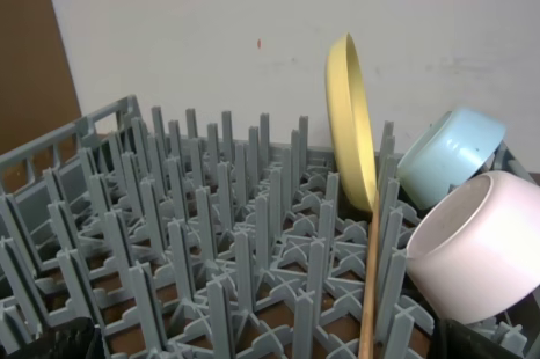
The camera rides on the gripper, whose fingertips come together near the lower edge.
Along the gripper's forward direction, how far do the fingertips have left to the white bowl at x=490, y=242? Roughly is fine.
About 12 centimetres.
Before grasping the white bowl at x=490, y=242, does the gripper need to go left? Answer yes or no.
No.
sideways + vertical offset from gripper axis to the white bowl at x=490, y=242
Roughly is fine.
Right by 14 centimetres / down by 4 centimetres.
